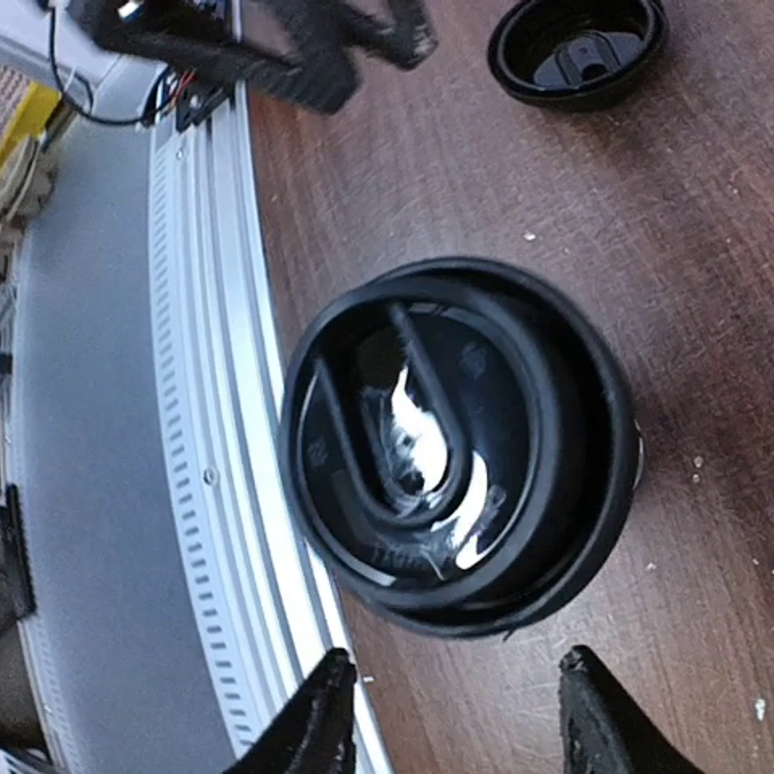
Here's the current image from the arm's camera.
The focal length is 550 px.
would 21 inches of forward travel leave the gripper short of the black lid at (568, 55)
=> no
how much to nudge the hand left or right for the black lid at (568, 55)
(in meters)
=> right by 0.056 meters
